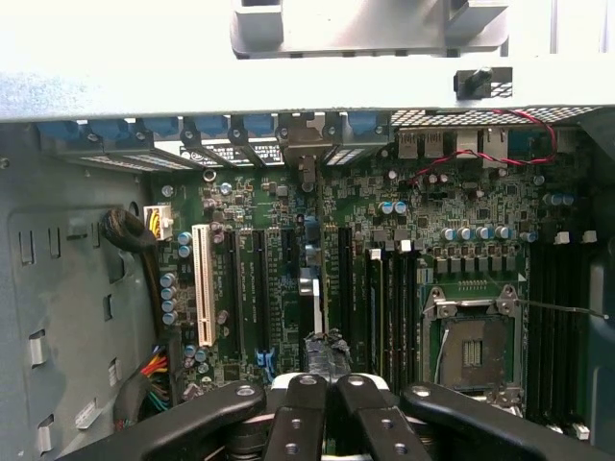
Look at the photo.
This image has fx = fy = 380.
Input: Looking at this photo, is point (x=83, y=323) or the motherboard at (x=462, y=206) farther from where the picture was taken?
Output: The motherboard at (x=462, y=206) is farther.
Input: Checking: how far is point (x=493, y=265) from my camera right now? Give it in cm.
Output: The depth is 27.7 centimetres.
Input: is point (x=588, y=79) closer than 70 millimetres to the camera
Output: No.
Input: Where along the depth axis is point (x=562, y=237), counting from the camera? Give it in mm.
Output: It's roughly 264 millimetres from the lens.
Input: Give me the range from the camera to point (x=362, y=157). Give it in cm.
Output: Looks like 21.4 centimetres.
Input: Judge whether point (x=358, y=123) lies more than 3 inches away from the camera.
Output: Yes.
